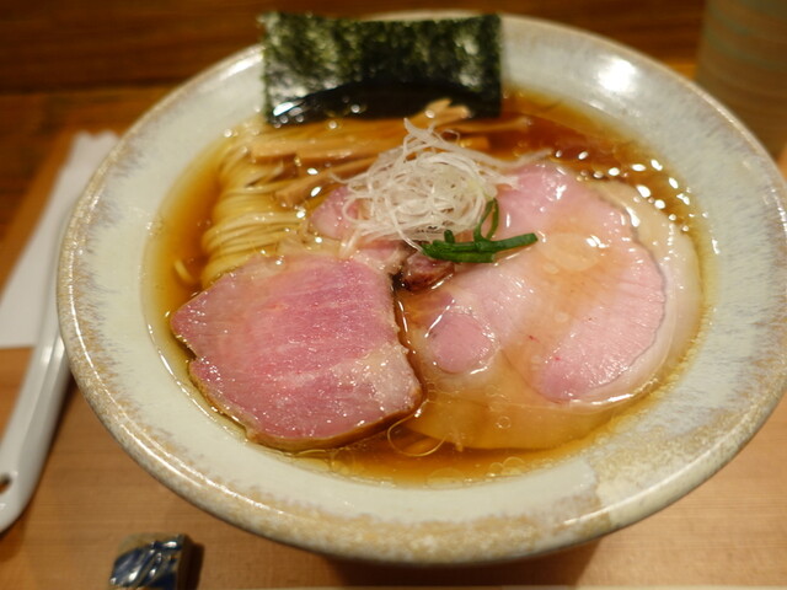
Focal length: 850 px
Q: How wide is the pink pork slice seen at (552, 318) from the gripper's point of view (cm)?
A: About 9.3 cm
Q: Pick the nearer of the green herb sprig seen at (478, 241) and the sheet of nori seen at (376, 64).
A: The green herb sprig
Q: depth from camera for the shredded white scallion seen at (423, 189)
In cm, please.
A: About 26.4 cm
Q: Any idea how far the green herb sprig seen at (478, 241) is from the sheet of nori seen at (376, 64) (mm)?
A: About 107 mm
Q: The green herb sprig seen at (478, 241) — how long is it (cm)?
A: About 3.3 cm
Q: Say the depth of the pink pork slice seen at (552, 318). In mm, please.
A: About 245 mm
